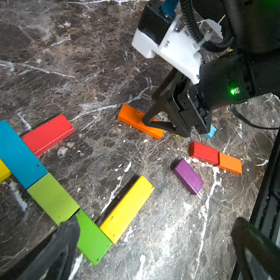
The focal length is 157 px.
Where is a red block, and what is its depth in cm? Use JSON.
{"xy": [47, 134], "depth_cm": 22.4}
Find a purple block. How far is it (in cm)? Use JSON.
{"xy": [188, 176], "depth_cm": 28.7}
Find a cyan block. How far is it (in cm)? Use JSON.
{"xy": [12, 155], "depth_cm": 20.0}
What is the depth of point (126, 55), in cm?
35.5
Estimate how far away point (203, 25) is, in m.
0.54
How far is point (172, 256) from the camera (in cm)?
24.1
